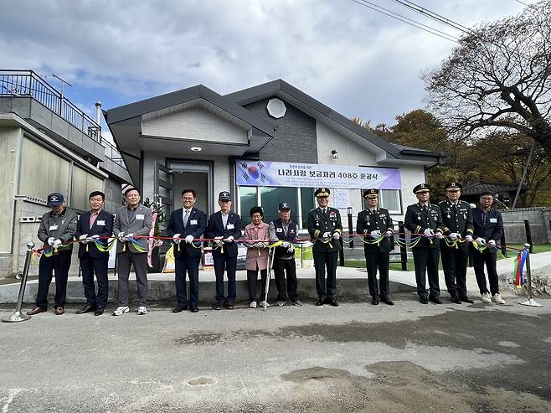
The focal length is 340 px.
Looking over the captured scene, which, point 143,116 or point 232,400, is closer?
point 232,400

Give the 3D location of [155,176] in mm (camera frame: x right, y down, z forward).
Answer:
(-3050, -765, 8578)

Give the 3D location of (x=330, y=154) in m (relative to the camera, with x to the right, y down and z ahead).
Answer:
(1.85, -1.75, 11.40)

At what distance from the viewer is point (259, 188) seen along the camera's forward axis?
33.9ft

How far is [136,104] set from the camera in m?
7.57

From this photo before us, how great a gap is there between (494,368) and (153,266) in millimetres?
6501

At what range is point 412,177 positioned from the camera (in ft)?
40.5

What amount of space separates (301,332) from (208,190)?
6.60 metres

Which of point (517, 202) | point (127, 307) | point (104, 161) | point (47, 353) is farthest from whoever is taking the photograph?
point (517, 202)

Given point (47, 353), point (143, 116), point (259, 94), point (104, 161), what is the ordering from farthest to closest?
point (104, 161)
point (259, 94)
point (143, 116)
point (47, 353)

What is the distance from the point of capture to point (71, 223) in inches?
205

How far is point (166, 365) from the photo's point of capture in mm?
2912

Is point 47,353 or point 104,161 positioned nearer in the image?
point 47,353

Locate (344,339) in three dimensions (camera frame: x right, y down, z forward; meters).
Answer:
(0.75, 1.45, 3.67)

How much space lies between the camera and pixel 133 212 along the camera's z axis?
521cm

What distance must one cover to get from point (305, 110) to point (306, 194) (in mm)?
2835

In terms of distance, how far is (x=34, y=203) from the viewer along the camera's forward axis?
6.93 meters

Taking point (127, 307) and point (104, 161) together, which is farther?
point (104, 161)

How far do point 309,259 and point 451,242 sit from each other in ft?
12.6

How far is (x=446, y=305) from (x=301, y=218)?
5.77 meters

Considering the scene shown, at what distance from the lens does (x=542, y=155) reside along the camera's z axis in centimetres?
2153

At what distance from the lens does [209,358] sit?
3088mm

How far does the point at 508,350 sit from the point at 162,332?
3.71m
